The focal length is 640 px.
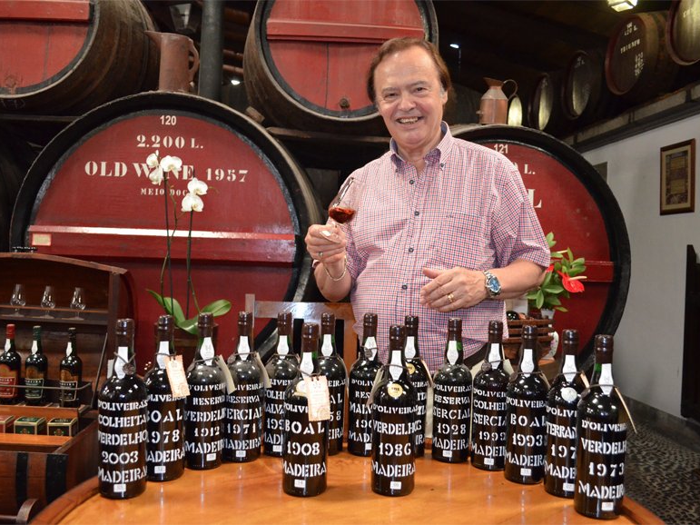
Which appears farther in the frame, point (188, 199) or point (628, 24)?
point (628, 24)

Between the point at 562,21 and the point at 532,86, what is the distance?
25.4 inches

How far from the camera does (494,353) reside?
1.23 meters

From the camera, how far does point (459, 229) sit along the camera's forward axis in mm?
1711

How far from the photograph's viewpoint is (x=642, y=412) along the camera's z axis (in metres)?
4.41

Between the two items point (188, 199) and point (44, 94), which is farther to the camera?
point (44, 94)

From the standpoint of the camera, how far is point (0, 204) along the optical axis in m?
2.60

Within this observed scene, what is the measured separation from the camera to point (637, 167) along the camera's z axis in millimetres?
4445

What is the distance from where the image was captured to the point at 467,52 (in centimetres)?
506

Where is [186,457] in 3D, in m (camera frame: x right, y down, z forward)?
(-0.31, 0.37, 1.21)

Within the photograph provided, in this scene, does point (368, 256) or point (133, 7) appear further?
point (133, 7)

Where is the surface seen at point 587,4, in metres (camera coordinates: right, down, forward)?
(1.51, -1.63, 4.04)

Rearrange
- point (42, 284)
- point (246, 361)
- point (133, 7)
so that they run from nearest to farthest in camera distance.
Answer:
point (246, 361), point (42, 284), point (133, 7)

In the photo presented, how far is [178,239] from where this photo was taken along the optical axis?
228 cm

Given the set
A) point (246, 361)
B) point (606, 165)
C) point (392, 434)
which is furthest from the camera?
point (606, 165)

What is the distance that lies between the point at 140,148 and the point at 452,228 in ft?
4.17

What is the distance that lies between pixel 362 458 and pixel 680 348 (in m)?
3.48

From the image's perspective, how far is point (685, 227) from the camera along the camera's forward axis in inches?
157

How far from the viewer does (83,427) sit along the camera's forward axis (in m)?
1.81

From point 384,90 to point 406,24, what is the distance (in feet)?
3.10

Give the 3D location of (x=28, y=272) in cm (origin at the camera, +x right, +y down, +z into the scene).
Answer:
(-110, 3, 219)

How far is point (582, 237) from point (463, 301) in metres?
1.22

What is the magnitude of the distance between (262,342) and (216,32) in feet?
4.81
